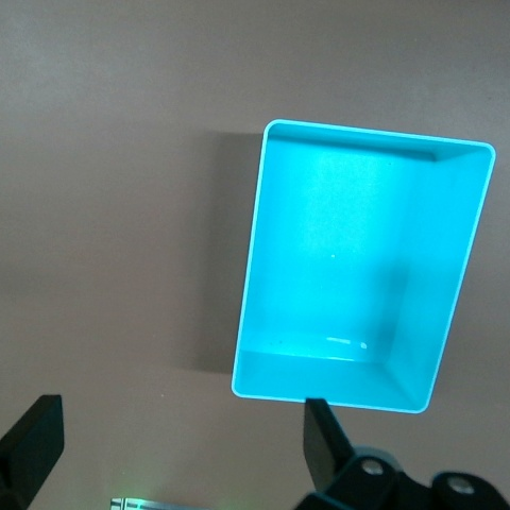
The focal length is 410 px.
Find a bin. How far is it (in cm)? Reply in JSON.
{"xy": [356, 244], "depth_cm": 54.8}
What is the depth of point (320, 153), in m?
0.520
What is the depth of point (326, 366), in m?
0.570
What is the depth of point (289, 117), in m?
0.511
